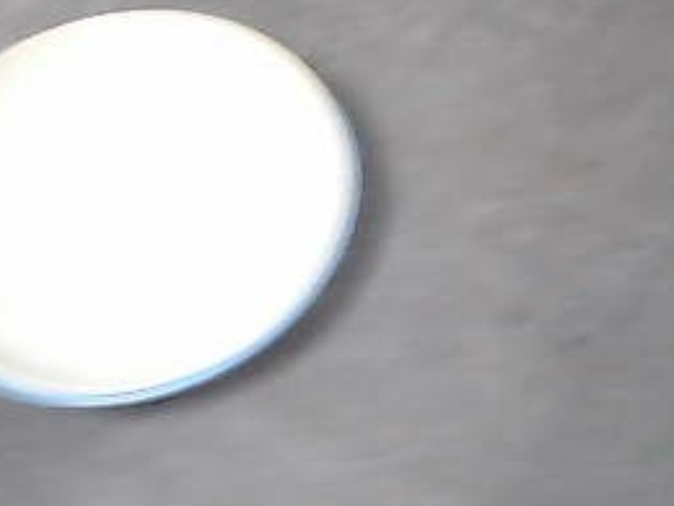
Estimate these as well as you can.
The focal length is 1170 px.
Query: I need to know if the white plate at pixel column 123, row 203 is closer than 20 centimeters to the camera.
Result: No.
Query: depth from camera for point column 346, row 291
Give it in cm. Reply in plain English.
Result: Point column 346, row 291 appears at a camera distance of 50.1 centimeters.
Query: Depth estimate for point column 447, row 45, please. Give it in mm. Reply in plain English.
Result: Measured from the camera, point column 447, row 45 is 571 millimeters away.
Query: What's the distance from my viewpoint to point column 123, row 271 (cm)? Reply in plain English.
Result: The range from the camera to point column 123, row 271 is 50.5 centimeters.
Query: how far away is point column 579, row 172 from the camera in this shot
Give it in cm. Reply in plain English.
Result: From the viewpoint of this photo, point column 579, row 172 is 52.1 centimeters away.
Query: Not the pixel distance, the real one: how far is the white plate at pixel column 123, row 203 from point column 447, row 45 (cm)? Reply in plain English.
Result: The vector from the white plate at pixel column 123, row 203 to point column 447, row 45 has a length of 17.1 centimeters.
